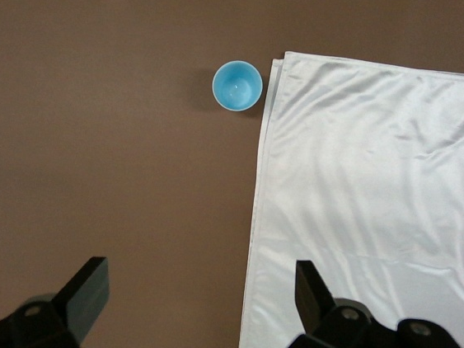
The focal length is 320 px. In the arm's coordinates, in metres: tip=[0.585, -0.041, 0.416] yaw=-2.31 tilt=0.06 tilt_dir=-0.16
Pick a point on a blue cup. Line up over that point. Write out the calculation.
Blue cup: pixel (237, 82)
Where the gripper would land: (225, 179)
Gap right in the picture: about 0.026 m
Gap up in the picture: about 0.175 m
Picture right, in the arm's axes = (cos(yaw), sin(yaw)) = (cos(-2.31), sin(-2.31)) = (-0.674, -0.739)
Picture up, in the arm's axes = (-sin(yaw), cos(yaw)) = (0.739, -0.674)
Move = gap right * picture right + gap up * picture up = 0.026 * (-0.674, -0.739) + 0.175 * (0.739, -0.674) = (0.112, -0.137) m
Target = tip + move = (0.585, -0.041) + (0.112, -0.137) = (0.697, -0.178) m
Distance to move = sqrt(0.112^2 + (-0.137)^2) = 0.177 m
Lined up before moving (within 0.02 m)? 0.177 >= 0.02, so no
